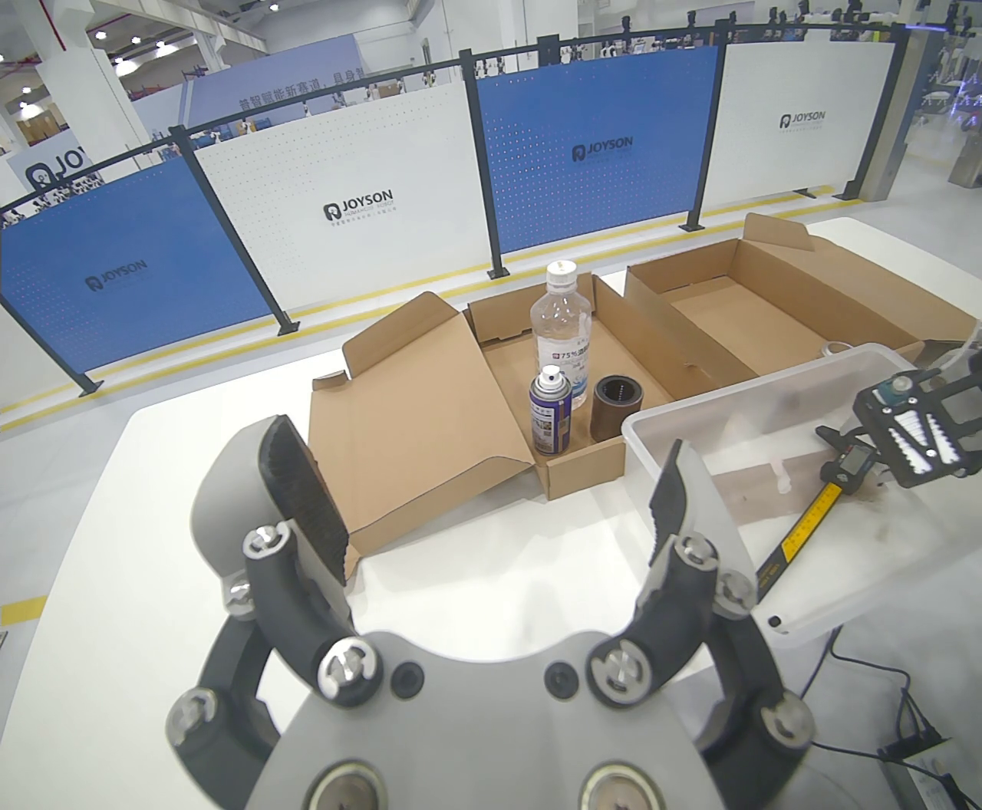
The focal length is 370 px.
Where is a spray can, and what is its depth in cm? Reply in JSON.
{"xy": [550, 392], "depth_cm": 36.9}
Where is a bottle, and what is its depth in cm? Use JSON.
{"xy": [561, 316], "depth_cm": 38.1}
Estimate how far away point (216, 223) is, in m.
2.029
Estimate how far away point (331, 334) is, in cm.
231.3
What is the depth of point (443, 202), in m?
2.220
